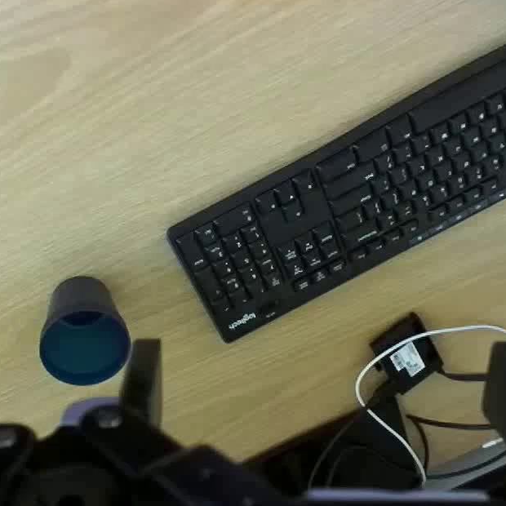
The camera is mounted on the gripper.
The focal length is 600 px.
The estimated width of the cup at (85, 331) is 7.3 centimeters.
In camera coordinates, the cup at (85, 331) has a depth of 51.8 centimeters.
